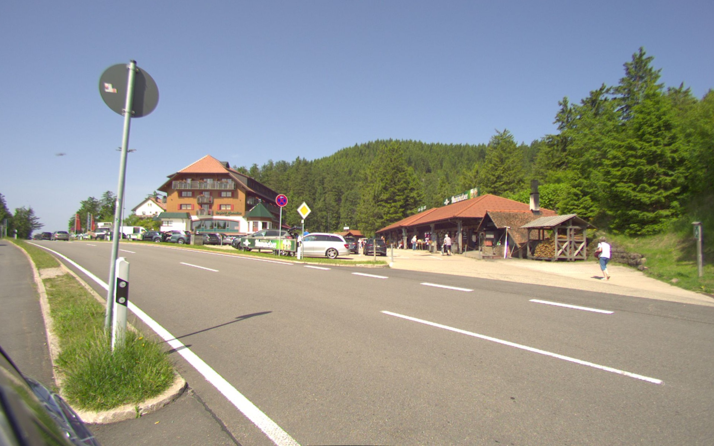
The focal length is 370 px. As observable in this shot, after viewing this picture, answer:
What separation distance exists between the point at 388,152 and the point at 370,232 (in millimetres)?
16510

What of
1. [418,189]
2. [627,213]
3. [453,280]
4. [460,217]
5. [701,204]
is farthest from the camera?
[418,189]

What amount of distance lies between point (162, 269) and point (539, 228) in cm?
2152

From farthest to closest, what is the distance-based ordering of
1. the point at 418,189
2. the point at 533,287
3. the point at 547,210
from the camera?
the point at 418,189 > the point at 547,210 > the point at 533,287

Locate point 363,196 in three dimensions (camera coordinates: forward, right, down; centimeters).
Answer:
(7567, 248, -492)

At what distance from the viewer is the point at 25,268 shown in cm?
1443

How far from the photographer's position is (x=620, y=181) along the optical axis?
21.4m

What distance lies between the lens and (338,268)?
48.3 ft

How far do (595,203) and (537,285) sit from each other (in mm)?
18562

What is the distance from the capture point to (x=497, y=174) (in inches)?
2722

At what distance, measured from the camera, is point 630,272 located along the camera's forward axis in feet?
57.3

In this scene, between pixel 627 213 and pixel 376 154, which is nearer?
pixel 627 213

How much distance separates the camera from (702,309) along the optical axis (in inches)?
313

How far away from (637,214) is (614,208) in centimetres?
242

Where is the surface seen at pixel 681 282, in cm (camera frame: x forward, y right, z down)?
(1297, 1155, 206)

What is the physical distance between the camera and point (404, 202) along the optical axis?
76921 millimetres

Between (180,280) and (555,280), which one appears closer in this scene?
(180,280)

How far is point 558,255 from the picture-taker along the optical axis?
2272cm

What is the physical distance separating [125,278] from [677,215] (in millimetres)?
25789

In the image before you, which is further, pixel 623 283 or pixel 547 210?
pixel 547 210

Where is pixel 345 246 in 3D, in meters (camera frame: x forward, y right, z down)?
(21.20, -0.34, 1.36)

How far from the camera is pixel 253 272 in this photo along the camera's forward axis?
13.1m

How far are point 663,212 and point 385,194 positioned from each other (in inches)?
2146
